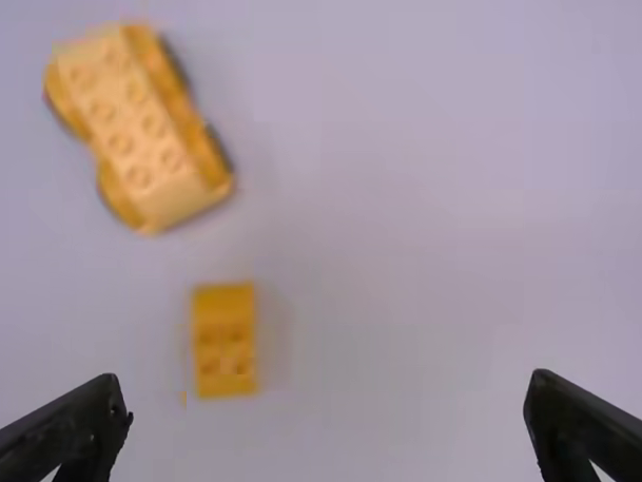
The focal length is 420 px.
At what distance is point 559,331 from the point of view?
0.841 feet

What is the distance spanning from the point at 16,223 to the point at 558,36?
31.9cm

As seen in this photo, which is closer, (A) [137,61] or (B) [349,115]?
(A) [137,61]

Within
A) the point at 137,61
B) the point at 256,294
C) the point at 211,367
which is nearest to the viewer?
the point at 137,61

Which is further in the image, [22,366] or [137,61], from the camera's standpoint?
[22,366]

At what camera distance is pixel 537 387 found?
89mm

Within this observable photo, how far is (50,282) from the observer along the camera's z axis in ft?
0.704

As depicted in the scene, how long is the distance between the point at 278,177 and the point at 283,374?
0.364ft

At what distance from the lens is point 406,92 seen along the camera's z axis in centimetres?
23.3

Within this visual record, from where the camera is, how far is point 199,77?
0.218 m

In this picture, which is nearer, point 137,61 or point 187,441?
point 137,61

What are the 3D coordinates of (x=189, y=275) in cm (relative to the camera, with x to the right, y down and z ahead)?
(-7.1, 1.9, 22.4)

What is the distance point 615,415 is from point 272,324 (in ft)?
0.593

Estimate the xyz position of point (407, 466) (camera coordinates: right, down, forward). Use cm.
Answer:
(5.3, 13.7, 24.8)

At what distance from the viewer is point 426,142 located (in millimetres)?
236

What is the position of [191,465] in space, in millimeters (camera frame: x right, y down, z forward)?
(-73, 127, 231)

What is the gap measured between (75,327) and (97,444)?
6.21 inches

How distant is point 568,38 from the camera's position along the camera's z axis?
0.802 feet

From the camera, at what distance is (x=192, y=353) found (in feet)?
0.744

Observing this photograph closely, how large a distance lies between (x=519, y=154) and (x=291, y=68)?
0.466ft

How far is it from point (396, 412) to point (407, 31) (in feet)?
0.724

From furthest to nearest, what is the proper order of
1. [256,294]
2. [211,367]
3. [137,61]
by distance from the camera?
1. [256,294]
2. [211,367]
3. [137,61]

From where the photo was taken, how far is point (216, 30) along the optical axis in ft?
0.712
